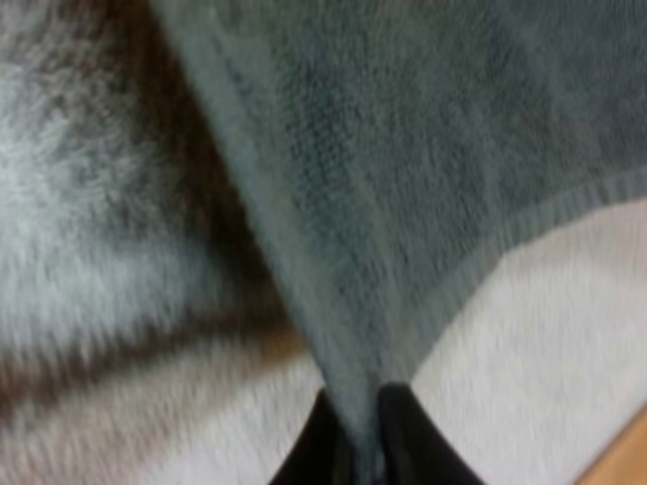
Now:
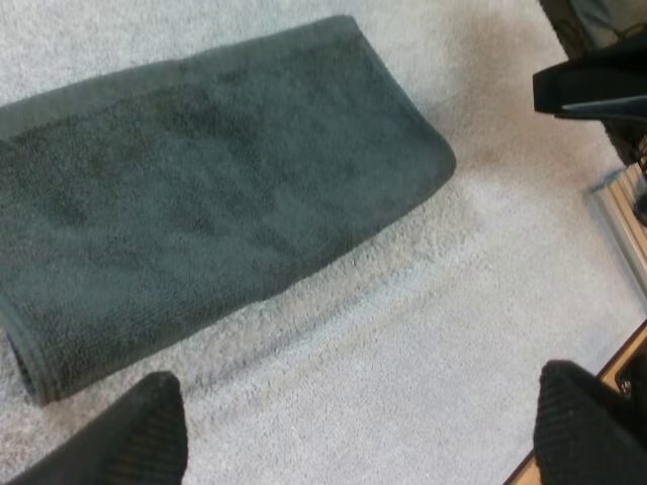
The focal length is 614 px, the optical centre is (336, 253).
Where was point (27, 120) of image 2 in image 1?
out of view
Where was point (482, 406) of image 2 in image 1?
[600, 332]
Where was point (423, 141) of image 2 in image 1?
out of view
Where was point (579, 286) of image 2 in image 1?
out of view
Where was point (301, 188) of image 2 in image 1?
out of view
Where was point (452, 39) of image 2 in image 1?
out of view
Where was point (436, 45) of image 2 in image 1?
out of view
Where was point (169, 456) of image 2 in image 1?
on the gripper
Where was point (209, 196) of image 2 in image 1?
out of view
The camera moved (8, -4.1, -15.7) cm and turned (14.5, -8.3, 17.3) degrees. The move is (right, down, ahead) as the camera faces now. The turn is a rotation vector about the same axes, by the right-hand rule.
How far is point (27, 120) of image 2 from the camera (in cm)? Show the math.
Same point in image 1: out of view, so can't triangulate
Depth ~ 29.6 cm
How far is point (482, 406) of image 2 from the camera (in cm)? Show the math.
Same point in image 1: (600, 332)
Lens distortion: small
With the camera's turn undone = (600, 332) rotated by (-14.5, 8.3, -17.3) degrees = (769, 399)
Disparity in x = 769 - 482 = 287 px
Pixels from centre = 769 - 336 = 433 px
Depth = (focal length * move right - pixels from centre * move ahead) / disparity = (614 * 8 - 433 * (-15.7)) / 287 = (4912 - (-6798.1)) / 287 = 11710.1 / 287 = 40.8 cm
